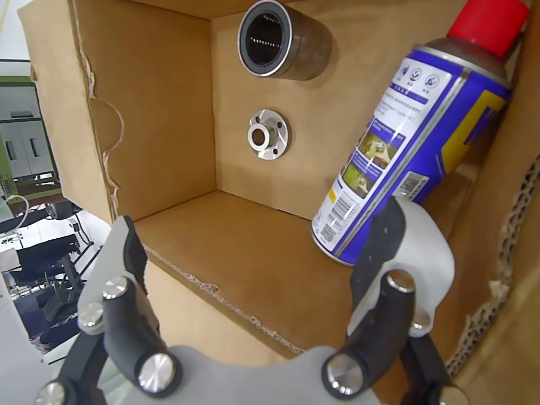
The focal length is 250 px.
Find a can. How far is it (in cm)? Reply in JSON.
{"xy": [421, 131], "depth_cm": 14.3}
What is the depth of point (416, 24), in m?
0.170
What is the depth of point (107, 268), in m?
0.091
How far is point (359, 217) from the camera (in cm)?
18.6
